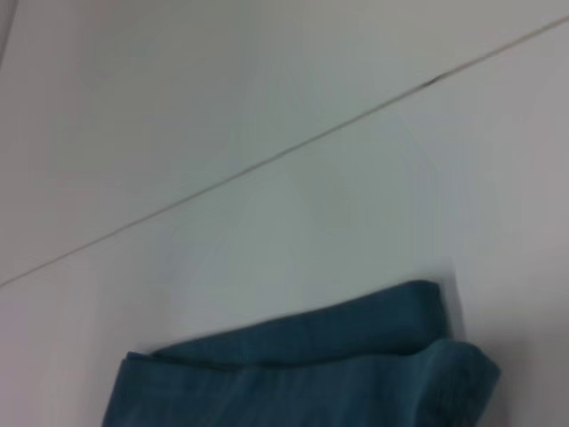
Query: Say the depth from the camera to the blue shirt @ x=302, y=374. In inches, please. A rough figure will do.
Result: 11 in
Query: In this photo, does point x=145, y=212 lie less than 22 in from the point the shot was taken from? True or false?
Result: true
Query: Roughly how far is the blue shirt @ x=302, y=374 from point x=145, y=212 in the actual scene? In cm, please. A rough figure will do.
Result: 23 cm
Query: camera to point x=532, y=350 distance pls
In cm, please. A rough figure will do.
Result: 22 cm
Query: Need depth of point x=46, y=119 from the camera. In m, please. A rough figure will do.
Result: 0.68 m
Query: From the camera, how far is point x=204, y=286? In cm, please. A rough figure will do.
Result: 37 cm
